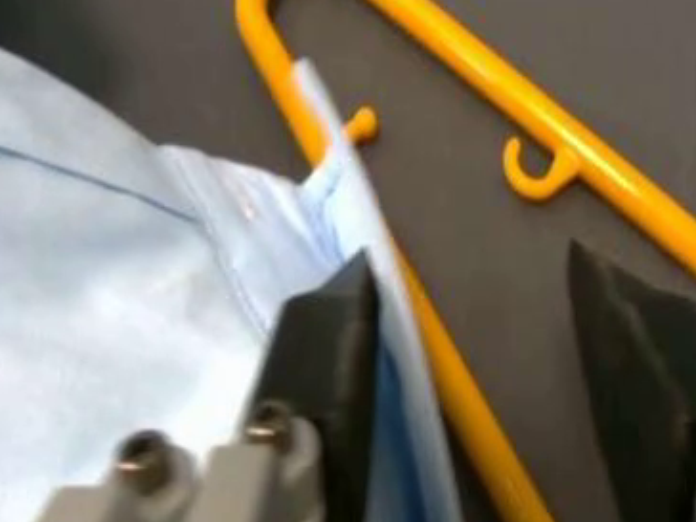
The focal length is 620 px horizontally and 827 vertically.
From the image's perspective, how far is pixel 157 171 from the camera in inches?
7.17

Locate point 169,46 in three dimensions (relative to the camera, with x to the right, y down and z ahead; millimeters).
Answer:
(-62, -56, 230)

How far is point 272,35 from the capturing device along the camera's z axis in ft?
0.709

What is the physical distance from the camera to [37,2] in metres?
0.239

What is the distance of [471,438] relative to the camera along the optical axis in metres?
0.165

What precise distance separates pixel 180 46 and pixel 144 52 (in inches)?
0.49

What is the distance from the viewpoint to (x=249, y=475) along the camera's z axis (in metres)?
0.080

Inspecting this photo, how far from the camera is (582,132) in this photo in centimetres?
19.7

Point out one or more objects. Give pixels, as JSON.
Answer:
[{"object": "crumpled light-blue shirt", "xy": [4, 373]}, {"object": "yellow plastic hanger", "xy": [507, 473]}]

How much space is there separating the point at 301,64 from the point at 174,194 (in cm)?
5.5

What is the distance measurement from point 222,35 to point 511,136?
106 millimetres

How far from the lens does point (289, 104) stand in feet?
0.674

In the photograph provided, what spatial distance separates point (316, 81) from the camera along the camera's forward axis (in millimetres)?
204

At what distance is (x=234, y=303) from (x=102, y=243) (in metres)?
0.038

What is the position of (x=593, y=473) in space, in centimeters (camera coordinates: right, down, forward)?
(7.2, 4.6, 17.2)
